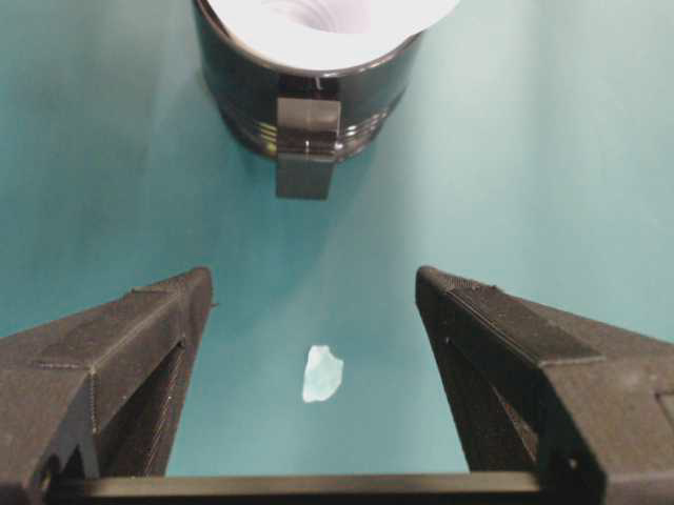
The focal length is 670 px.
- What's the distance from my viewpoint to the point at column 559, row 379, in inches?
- About 4 inches.
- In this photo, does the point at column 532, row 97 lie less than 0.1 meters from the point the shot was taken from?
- No.
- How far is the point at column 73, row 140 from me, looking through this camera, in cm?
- About 23 centimeters.
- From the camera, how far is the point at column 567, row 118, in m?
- About 0.25 meters.
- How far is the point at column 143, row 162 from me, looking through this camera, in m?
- About 0.23 meters.
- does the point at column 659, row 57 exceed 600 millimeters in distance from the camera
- No.
